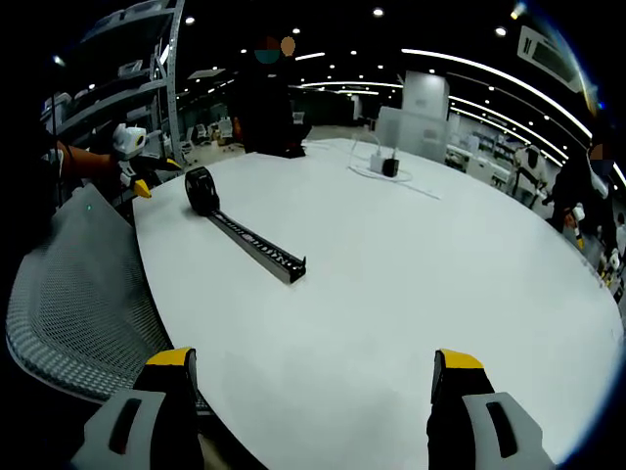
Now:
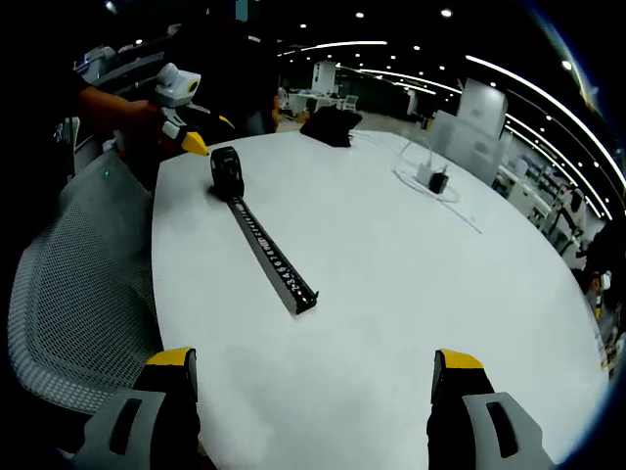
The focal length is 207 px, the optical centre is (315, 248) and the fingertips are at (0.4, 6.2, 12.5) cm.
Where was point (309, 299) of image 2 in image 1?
[298, 267]
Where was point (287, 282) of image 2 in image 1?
[276, 259]
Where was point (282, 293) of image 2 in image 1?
[272, 269]
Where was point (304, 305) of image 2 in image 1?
[296, 274]
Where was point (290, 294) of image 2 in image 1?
[280, 269]
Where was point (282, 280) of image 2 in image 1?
[271, 259]
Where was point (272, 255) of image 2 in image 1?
[258, 243]
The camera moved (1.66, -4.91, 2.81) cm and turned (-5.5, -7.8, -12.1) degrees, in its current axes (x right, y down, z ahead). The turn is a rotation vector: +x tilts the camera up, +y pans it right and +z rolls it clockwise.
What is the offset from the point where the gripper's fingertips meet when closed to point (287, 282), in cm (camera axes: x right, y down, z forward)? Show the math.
Match in image 1: (276, 259)
Lens distortion: small
With the camera's turn undone = (276, 259) rotated by (5.5, 7.8, 12.1) degrees = (305, 234)
Disparity in y = 234 - 282 = -48 px
Pixels from centre = 234 - 248 = -14 px
Depth = (focal length * move down - pixels from centre * move ahead) / disparity = (207 * (-4.91) - (-14) * 2.81) / (-48) = (-1016.37 - (-39.34)) / (-48) = -977.03 / (-48) = 20.4 cm
Right of the camera = (x - centre x) * depth / focal length = (287 - 315) * 20.4 / 207 = -2.8 cm
Down from the camera = (y - centre y) * depth / focal length = (282 - 248) * 20.4 / 207 = 3.4 cm
Offset = (right, down, depth) - fingertips = (-2.8, 3.4, 20.4) - (0.4, 6.2, 12.5) = (-3.2, -2.8, 7.9) cm
Between the fingers? no
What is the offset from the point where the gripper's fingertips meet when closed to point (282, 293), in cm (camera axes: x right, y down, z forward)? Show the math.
Match in image 1: (272, 269)
Lens distortion: small
With the camera's turn undone = (272, 269) rotated by (5.5, 7.8, 12.1) degrees = (299, 243)
Disparity in y = 243 - 293 = -50 px
Pixels from centre = 243 - 248 = -5 px
Depth = (focal length * move down - pixels from centre * move ahead) / disparity = (207 * (-4.91) - (-5) * 2.81) / (-50) = (-1016.37 - (-14.05)) / (-50) = -1002.32 / (-50) = 20.0 cm
Right of the camera: about -3.4 cm
Down from the camera: about 4.5 cm
Offset = (right, down, depth) - fingertips = (-3.4, 4.5, 20.0) - (0.4, 6.2, 12.5) = (-3.8, -1.7, 7.5) cm
Between the fingers? no
